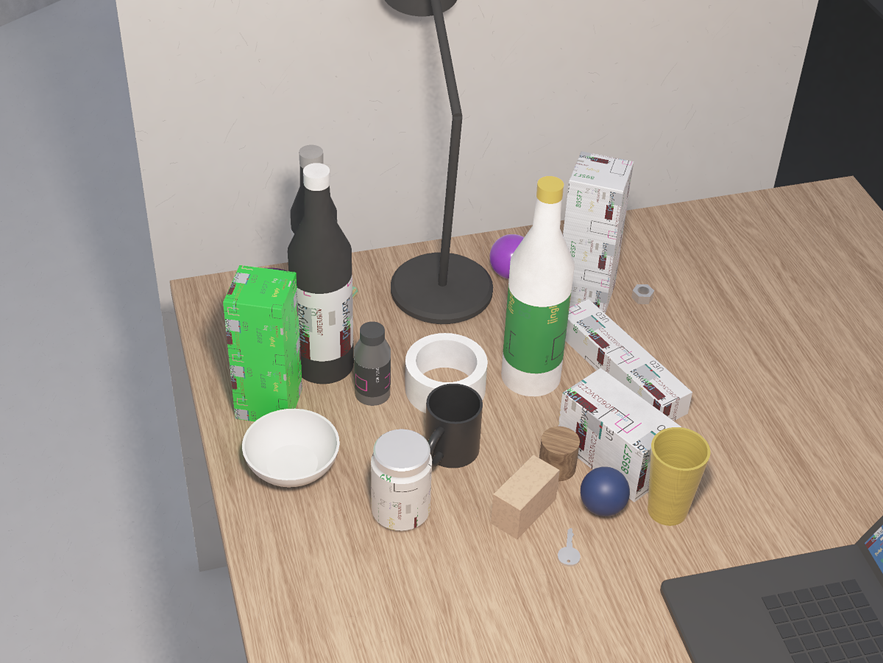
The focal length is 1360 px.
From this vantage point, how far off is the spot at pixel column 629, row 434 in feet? About 5.1 feet from the camera.
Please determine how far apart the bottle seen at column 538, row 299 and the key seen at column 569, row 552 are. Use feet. I'd say 1.0 feet.
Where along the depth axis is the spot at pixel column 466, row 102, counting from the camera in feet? It's 6.8 feet away.
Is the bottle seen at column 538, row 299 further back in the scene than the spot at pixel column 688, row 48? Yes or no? no
